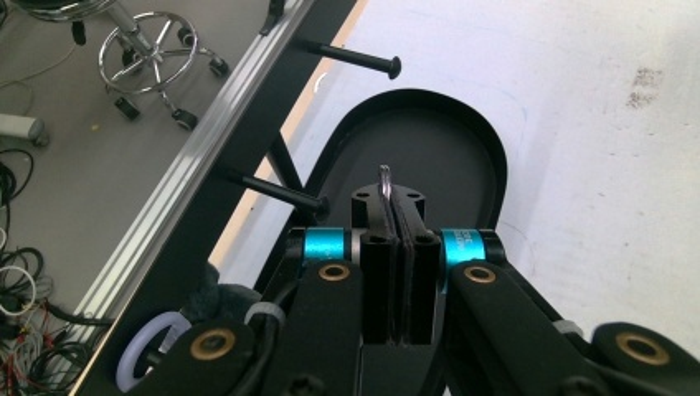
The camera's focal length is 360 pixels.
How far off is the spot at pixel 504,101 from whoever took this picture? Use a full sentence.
The spot at pixel 504,101 lies at roughly 342 mm from the camera.

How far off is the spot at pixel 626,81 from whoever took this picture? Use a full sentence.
The spot at pixel 626,81 lies at roughly 340 mm from the camera.

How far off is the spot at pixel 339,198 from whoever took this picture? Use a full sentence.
The spot at pixel 339,198 lies at roughly 319 mm from the camera.

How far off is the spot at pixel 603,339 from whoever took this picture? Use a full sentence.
The spot at pixel 603,339 lies at roughly 55 mm from the camera.

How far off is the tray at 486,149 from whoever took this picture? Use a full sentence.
The tray at 486,149 lies at roughly 323 mm from the camera.

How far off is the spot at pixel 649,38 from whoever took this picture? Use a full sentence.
The spot at pixel 649,38 lies at roughly 354 mm from the camera.

